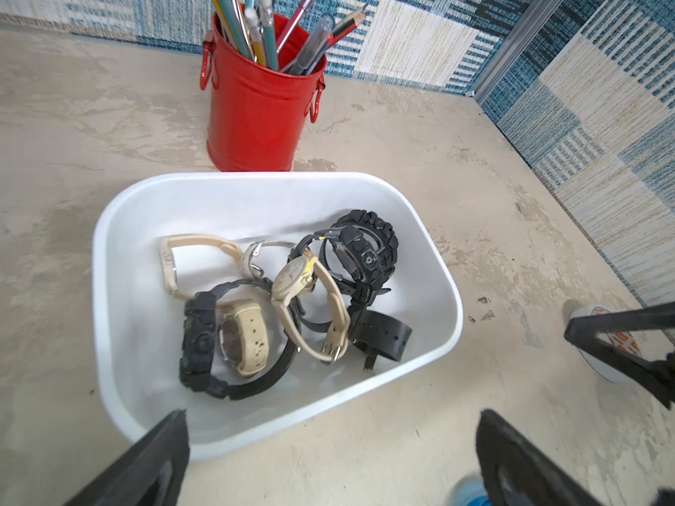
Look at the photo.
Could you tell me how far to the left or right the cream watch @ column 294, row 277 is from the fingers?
left 2.6 centimetres
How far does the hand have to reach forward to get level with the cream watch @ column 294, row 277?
10.3 centimetres
